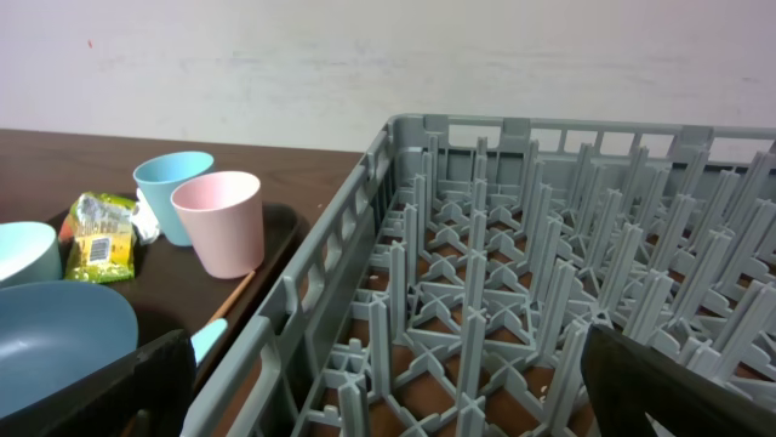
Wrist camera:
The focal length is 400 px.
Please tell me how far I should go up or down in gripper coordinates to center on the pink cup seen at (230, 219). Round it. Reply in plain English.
You'd move 7cm down.

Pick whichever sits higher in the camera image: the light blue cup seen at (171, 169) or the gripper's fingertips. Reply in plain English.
The light blue cup seen at (171, 169) is higher in the camera image.

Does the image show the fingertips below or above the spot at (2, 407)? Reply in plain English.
In the image, the fingertips are above the spot at (2, 407).

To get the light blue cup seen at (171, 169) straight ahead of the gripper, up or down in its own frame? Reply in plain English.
It's down.

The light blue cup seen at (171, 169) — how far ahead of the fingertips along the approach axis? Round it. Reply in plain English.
That'd be 33cm.

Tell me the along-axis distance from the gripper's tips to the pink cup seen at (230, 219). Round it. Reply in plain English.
Approximately 23cm.

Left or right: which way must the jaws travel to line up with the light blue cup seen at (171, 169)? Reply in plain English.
Left!

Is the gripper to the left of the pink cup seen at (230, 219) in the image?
No.

